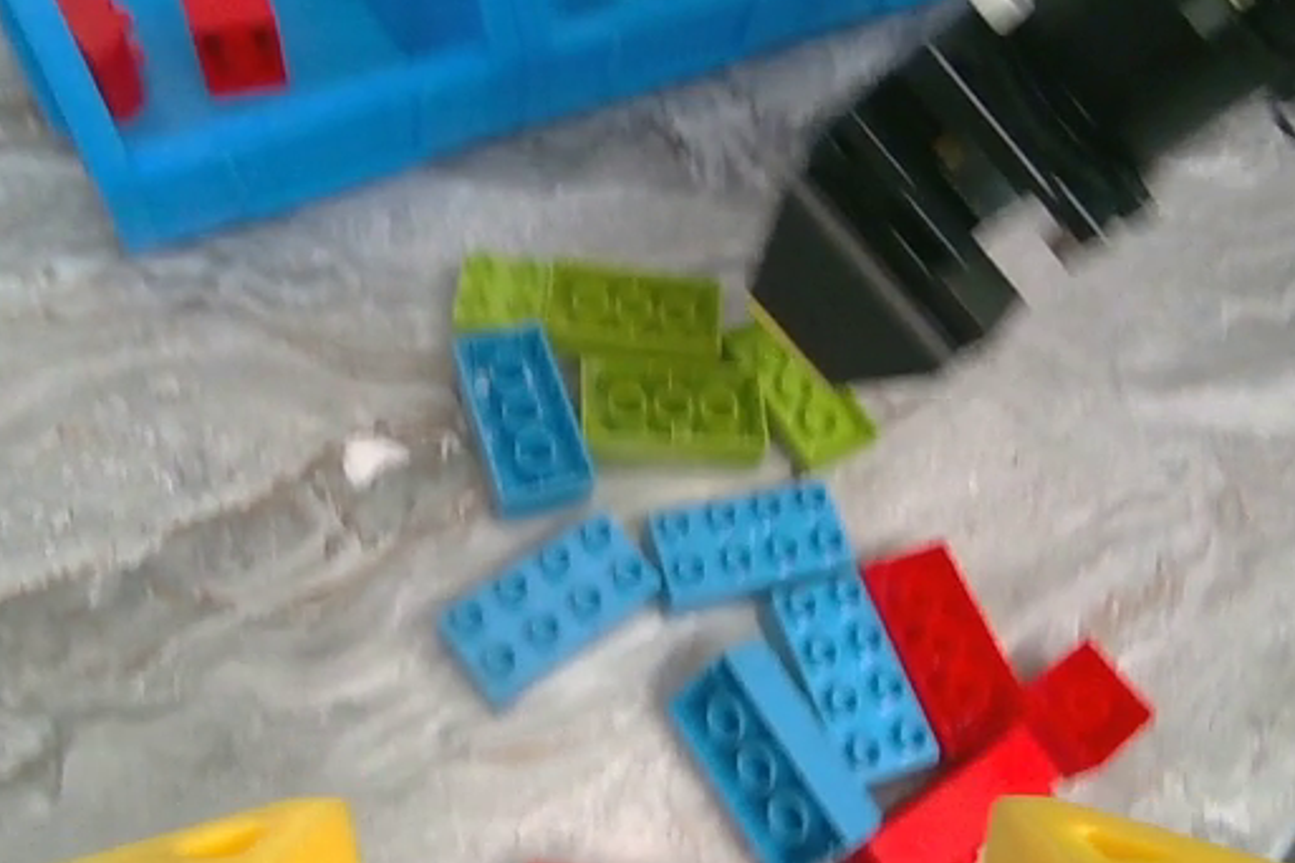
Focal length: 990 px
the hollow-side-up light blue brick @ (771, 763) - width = 3.6 cm
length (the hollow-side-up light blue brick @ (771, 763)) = 6.3 cm
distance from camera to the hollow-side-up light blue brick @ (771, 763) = 28.1 cm
